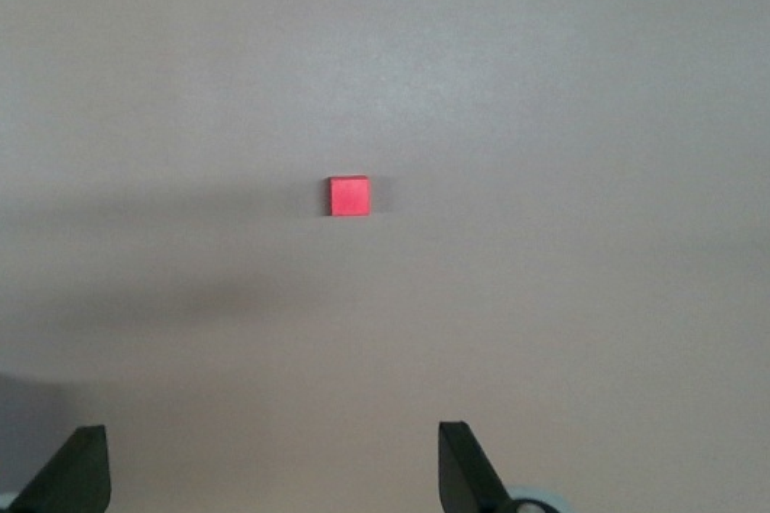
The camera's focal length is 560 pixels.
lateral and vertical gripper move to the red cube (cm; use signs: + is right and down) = (+5.2, -5.3)
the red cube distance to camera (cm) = 52.5
